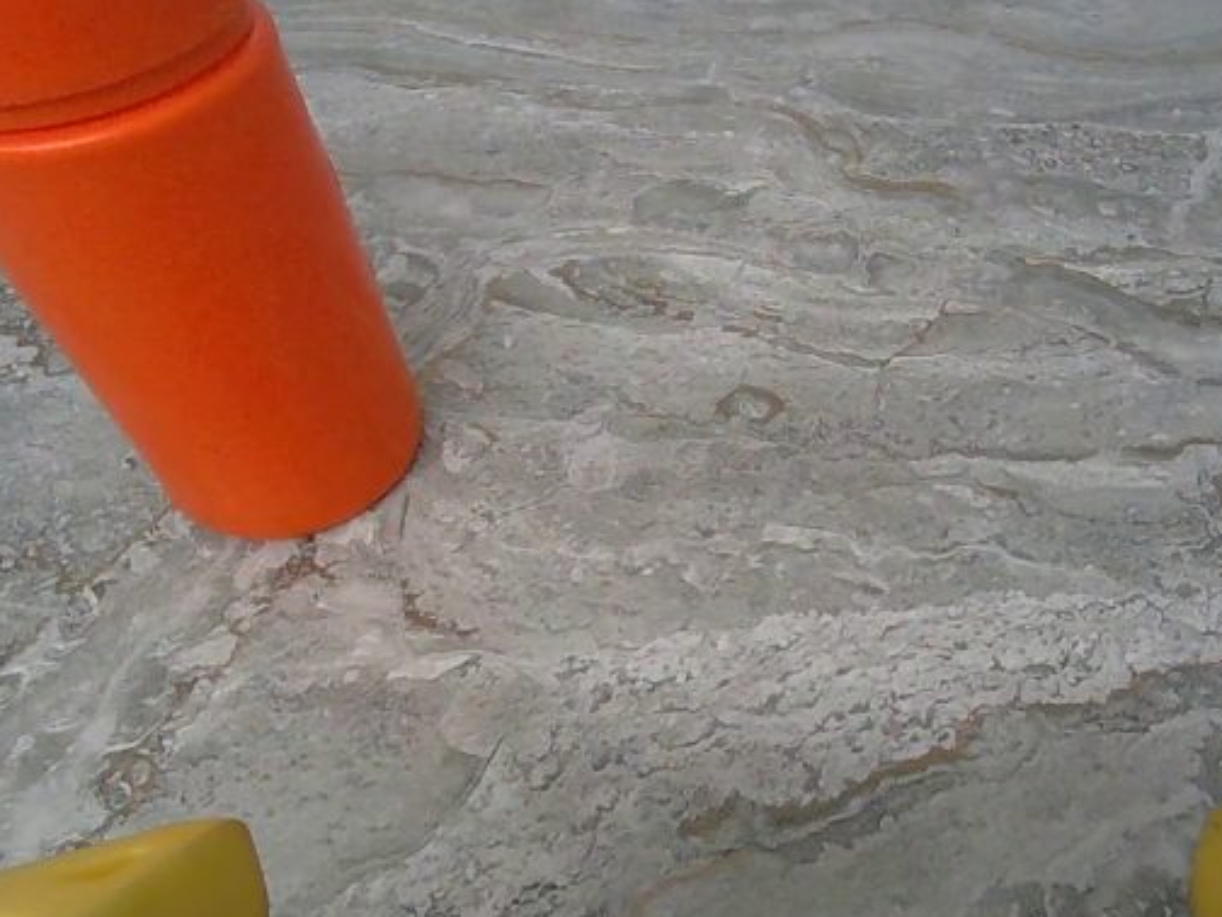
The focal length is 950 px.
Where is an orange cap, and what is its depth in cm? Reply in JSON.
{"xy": [71, 15], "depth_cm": 11.2}
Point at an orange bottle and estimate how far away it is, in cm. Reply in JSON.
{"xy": [136, 166], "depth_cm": 12.6}
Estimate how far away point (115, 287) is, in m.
0.138
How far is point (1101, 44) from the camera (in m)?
0.304
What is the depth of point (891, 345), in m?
0.220
